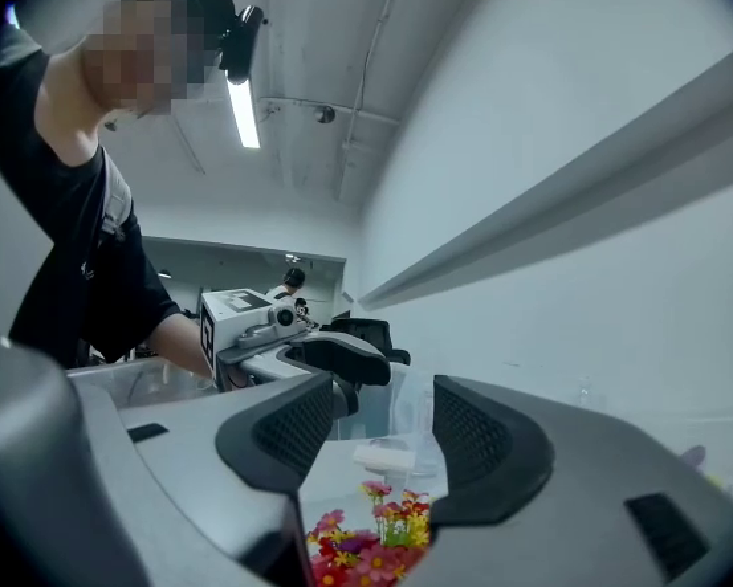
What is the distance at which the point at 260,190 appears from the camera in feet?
9.424

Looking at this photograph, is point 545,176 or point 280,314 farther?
point 545,176

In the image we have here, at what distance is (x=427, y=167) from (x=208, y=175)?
3.746 meters

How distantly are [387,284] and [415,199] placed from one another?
0.758 m

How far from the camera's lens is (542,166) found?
354 millimetres

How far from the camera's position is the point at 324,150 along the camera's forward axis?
2304 mm

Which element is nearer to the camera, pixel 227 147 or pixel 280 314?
pixel 280 314

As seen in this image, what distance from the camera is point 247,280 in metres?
4.192

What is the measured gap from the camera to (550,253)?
475mm

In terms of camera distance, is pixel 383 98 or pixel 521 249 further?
pixel 383 98

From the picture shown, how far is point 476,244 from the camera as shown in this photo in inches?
31.64

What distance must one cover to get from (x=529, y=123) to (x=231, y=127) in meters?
3.326

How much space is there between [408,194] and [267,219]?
2497mm

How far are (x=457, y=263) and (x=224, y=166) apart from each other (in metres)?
3.926

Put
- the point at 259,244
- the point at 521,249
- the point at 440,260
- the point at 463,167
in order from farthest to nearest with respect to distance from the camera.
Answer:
the point at 259,244 → the point at 440,260 → the point at 463,167 → the point at 521,249

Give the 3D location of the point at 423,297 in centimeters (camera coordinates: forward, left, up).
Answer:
(133.1, -38.8, -3.0)

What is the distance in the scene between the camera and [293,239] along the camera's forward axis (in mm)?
2964

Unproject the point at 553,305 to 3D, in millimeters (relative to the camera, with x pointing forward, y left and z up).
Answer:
(461, -560, -46)

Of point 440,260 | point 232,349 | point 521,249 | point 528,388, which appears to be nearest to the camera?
point 232,349

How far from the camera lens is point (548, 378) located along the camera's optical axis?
0.442 metres

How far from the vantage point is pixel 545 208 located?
46.7 centimetres

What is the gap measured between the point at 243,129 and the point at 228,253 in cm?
334.1

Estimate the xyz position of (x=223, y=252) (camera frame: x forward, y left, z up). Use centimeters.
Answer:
(406.8, 331.1, 89.4)
